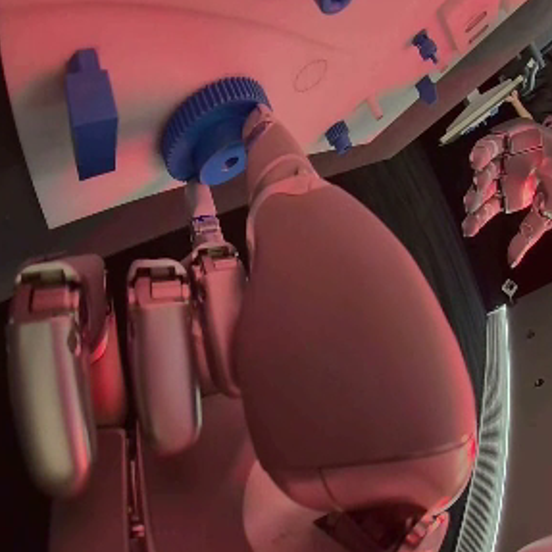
Q1. how far apart the spot at pixel x=370, y=124 and the spot at pixel x=208, y=83
In mm, please. No need to be exact. Just the number.
A1. 253

Q2. Which has the larger depth value, the spot at pixel x=406, y=204 or the spot at pixel x=485, y=283?
A2. spot at pixel x=485, y=283

Q3. Estimate the distance between the camera and the spot at pixel x=370, y=124. In mm, please. No need to be exact. Just the number.
A3. 285

Q4. How far is the spot at pixel x=341, y=104 away from the spot at pixel x=197, y=62? In mm, please. No need to be exact. Just the number.
A4. 147

Q5. Along the viewing direction, how far away is the spot at pixel x=49, y=187? In mm, please. No need to be exact. Just the number.
A5. 87

